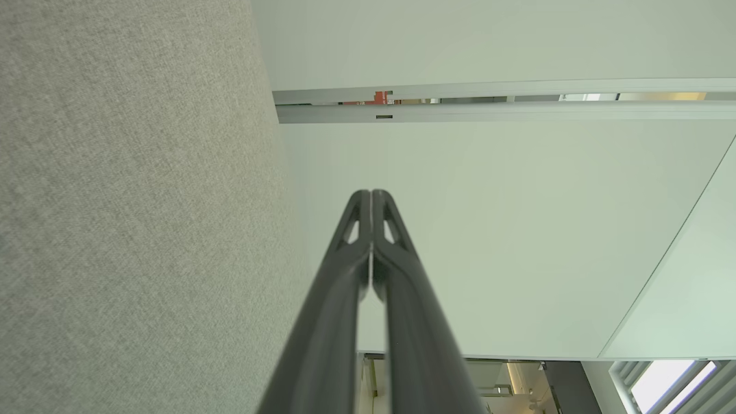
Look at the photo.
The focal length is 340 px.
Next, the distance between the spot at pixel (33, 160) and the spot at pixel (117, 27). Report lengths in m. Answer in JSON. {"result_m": 0.081}
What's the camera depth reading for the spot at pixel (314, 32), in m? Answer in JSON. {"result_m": 0.587}
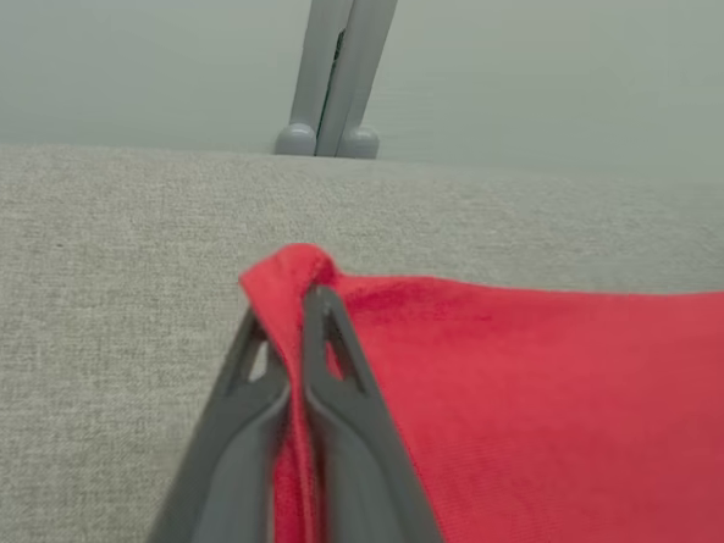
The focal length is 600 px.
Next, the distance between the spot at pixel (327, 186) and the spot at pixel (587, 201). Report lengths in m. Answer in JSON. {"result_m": 0.139}
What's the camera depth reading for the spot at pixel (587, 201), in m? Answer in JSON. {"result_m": 0.320}
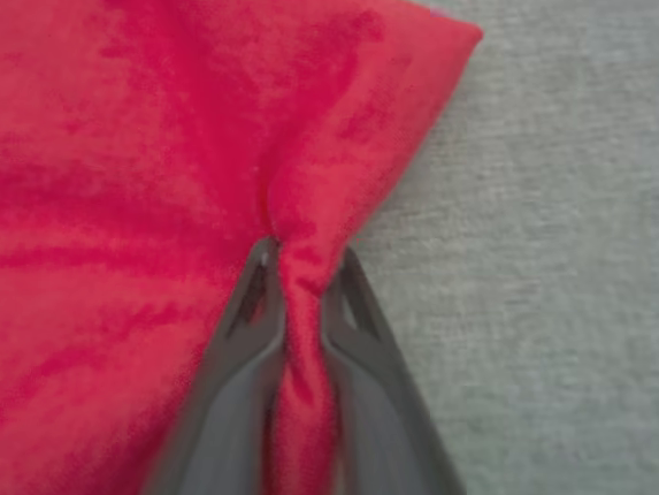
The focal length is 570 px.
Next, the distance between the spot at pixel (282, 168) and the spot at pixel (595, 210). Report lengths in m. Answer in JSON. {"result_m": 0.058}
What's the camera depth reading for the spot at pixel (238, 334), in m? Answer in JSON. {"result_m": 0.077}
